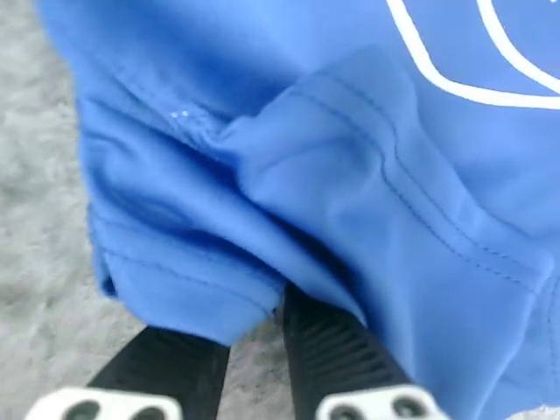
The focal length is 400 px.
The surface at (63, 277) has a depth from the camera of 4.1 inches.
The distance between the camera and the surface at (48, 153) comes out to 3.7 inches.
The surface at (171, 129) has a depth from the camera of 3.7 inches.
Looking through the camera, the surface at (255, 81) is about 4.0 inches away.
